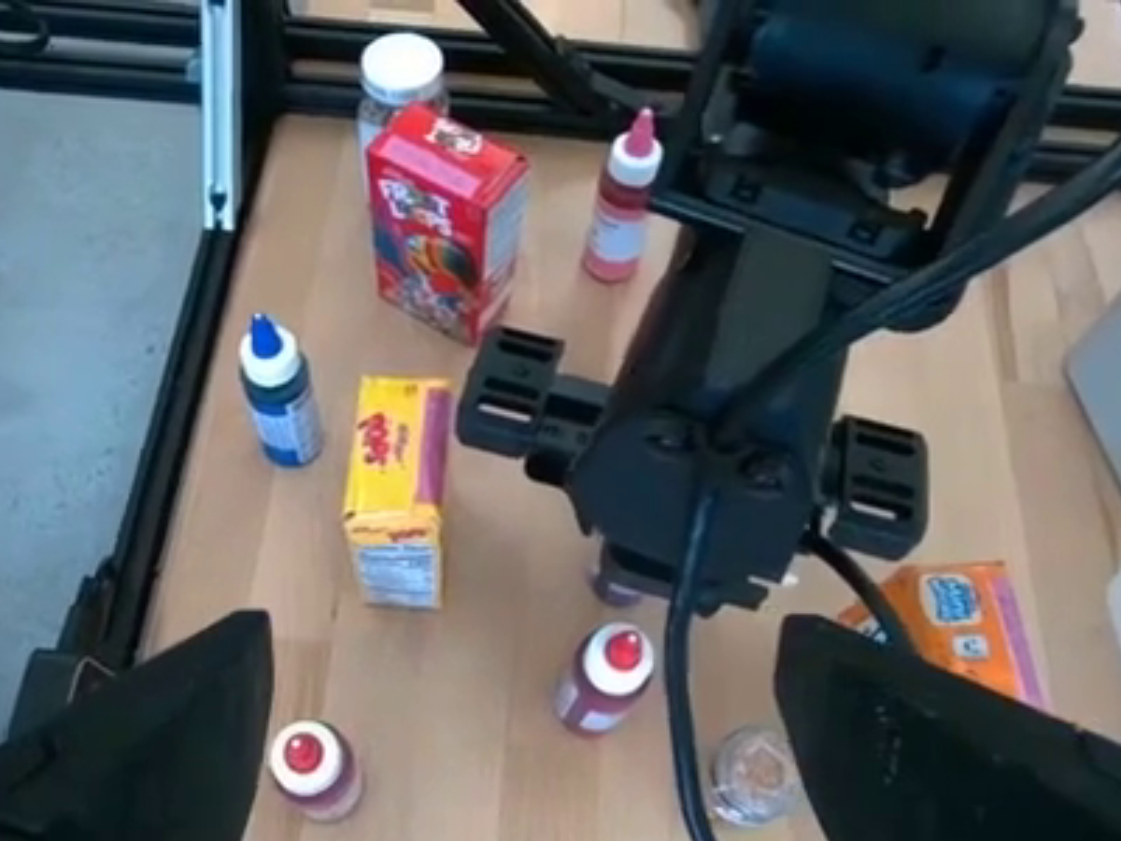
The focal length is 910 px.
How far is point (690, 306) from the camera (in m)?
0.23
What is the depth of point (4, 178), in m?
1.70
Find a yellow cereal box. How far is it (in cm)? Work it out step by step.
Pixel: (388, 506)
Opposite edges: (349, 488), (441, 494)
Span in pixels = √((441 − 349)² + (494 − 488)²) = 92 px
True span ≈ 3.8 cm
Depth = focal length × true span ÷ span in pixels = 910 × 3.8 ÷ 92 = 37.6 cm
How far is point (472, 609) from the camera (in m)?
0.48
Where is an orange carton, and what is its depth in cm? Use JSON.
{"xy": [954, 604], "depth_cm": 35.8}
